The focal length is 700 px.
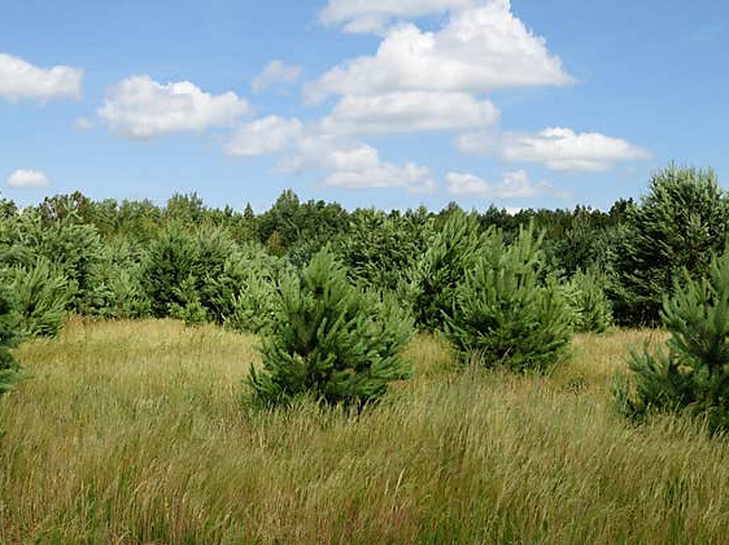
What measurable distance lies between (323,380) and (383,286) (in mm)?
19359

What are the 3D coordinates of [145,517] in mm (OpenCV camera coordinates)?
(-1303, 1462, 3969)

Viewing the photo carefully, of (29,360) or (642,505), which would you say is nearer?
(642,505)

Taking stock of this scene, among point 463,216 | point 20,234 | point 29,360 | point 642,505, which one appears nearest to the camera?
point 642,505

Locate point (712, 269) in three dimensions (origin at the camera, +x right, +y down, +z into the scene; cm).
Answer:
(370, -1, 800)

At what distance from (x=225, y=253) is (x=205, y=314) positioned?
2.12 metres

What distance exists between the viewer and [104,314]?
2108cm

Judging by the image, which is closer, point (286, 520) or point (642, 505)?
point (286, 520)

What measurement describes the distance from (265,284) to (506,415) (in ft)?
47.4

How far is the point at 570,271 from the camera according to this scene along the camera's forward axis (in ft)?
133

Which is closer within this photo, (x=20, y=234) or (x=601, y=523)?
(x=601, y=523)

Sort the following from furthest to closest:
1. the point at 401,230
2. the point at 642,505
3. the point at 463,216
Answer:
the point at 401,230
the point at 463,216
the point at 642,505

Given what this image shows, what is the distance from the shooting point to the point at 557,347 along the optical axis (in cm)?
1180

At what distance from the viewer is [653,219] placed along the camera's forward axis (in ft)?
97.2

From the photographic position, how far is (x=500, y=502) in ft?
15.3

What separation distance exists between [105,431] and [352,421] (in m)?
2.18

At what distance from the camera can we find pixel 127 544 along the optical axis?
3747 mm

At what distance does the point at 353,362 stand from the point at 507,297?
484cm

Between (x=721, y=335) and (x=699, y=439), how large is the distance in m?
1.39

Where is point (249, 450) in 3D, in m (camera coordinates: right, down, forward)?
(-0.89, 1.38, 5.25)

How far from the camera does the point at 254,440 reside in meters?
5.84

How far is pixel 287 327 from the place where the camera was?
7353 millimetres

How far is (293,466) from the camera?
493 centimetres
